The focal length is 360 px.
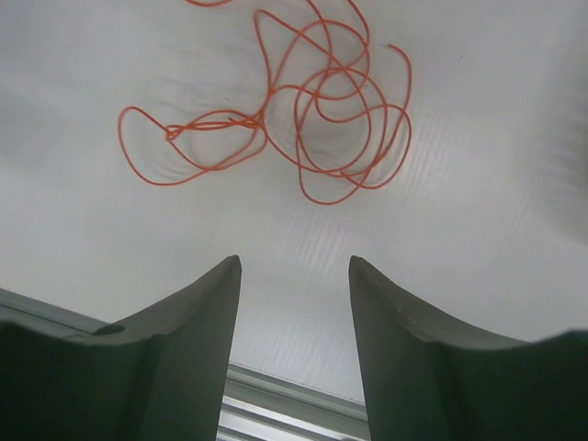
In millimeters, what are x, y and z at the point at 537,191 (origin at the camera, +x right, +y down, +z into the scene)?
(172, -24, 252)

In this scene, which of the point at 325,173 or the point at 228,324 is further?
the point at 325,173

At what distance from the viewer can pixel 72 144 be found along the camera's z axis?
28.5cm

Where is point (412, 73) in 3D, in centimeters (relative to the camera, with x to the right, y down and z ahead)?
(7.9, -10.2, 23.9)

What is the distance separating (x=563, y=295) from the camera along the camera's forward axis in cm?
27.2

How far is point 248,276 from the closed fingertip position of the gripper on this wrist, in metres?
0.158

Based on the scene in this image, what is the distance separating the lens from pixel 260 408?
343 mm

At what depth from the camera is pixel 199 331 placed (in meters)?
0.088

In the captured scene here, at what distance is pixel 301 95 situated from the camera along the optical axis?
0.252m

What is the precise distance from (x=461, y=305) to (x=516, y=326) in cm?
4.8

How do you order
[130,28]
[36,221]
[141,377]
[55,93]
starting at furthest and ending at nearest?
[36,221]
[55,93]
[130,28]
[141,377]

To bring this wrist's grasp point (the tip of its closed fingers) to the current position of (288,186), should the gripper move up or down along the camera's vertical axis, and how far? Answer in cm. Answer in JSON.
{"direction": "up", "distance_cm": 4.7}

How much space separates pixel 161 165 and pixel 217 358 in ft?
0.691

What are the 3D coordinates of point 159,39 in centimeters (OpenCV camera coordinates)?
(-9.6, -13.2, 25.2)

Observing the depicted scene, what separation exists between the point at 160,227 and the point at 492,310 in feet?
0.911

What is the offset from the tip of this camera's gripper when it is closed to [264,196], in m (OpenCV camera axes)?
(-0.023, -0.040, 0.129)

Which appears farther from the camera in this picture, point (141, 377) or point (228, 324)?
point (228, 324)

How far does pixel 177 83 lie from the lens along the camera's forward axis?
260mm

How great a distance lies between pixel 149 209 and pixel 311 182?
136 millimetres

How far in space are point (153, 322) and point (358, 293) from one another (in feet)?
0.245

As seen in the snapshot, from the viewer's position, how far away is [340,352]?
313 mm

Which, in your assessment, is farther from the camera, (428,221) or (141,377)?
(428,221)

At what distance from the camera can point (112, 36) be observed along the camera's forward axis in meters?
0.256

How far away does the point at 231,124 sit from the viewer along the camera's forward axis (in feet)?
0.867

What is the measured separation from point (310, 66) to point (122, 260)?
224 millimetres

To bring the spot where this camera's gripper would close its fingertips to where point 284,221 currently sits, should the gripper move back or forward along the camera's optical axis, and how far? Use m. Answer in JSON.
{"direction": "forward", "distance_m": 0.133}

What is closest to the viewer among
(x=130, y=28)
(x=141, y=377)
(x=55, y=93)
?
(x=141, y=377)
